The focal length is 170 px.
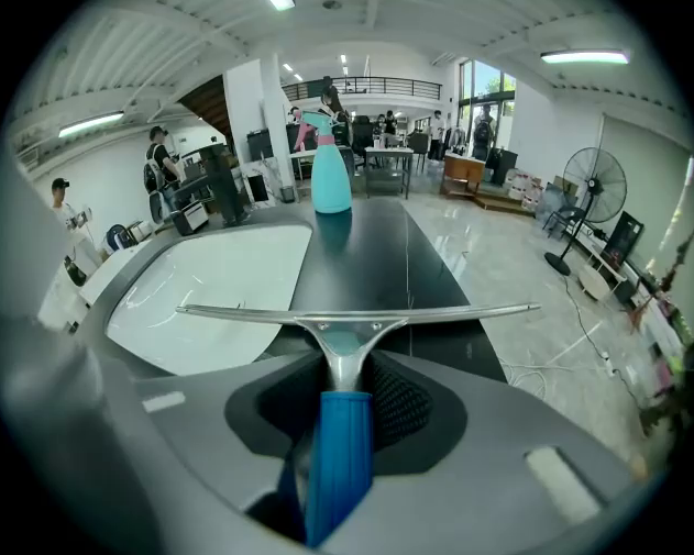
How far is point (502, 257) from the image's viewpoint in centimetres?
141.4

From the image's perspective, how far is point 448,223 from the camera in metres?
1.91

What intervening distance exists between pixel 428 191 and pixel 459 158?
80.6cm

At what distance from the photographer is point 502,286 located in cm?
117.9

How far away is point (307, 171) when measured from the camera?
2.86m

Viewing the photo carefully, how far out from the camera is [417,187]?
271.1 centimetres

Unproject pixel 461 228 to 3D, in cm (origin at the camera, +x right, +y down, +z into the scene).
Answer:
(146.3, -62.8, 183.2)

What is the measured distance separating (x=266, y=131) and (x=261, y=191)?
126.2 cm

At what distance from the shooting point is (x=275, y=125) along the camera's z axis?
204.9cm

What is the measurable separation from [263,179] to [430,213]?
259.6 centimetres

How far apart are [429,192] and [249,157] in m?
3.57

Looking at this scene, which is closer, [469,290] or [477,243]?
[469,290]

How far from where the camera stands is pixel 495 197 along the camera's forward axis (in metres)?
2.24

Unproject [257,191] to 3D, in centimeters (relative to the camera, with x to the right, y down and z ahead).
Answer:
(-147.4, -140.6, 237.5)

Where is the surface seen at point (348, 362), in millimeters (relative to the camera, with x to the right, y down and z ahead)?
(1, 60, 111)

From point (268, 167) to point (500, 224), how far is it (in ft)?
12.00

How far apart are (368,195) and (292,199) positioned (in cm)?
137.8

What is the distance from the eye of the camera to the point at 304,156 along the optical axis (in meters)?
2.21

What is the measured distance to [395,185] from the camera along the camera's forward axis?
2.71m
